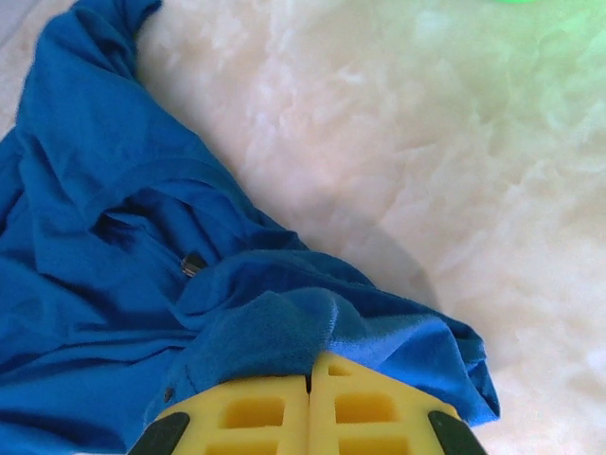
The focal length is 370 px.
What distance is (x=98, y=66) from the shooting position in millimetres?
268

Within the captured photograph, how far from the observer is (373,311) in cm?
17.3

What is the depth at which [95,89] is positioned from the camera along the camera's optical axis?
0.260m

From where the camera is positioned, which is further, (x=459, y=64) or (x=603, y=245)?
(x=459, y=64)

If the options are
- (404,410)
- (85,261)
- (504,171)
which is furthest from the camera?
(85,261)

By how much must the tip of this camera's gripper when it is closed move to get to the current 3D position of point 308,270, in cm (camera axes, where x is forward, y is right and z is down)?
(9.0, 0.2, -1.6)

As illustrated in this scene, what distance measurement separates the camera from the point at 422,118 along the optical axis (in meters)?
0.195

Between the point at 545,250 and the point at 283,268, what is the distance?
119 mm

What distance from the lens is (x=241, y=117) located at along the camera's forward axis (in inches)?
10.05

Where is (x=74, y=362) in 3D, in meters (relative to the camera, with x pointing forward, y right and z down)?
(0.280, -0.174, 0.099)

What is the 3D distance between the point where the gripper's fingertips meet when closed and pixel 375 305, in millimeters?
87

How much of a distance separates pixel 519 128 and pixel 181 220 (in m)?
0.208

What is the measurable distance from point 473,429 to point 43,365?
1.010 ft

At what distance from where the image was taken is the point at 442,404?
0.066 m

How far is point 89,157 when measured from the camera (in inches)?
10.56

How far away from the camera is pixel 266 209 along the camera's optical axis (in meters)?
0.236

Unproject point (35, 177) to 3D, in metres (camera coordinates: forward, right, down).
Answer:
(0.295, -0.214, -0.043)

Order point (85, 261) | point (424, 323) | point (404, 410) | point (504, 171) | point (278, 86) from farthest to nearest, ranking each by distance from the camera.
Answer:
point (85, 261), point (278, 86), point (504, 171), point (424, 323), point (404, 410)

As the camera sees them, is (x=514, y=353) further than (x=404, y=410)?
Yes

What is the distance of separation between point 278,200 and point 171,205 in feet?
0.269

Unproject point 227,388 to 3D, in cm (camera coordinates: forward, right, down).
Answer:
(7.2, -1.5, 3.1)

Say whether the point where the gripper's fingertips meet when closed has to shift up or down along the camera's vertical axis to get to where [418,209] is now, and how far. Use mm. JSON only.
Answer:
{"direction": "up", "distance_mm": 47}

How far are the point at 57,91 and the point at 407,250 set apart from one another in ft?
0.906

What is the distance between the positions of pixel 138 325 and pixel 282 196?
14.2cm

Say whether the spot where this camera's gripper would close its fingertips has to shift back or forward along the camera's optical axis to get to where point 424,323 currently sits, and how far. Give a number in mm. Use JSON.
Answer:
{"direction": "forward", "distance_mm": 36}

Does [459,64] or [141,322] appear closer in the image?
[459,64]

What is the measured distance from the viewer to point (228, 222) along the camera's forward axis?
23.7 cm
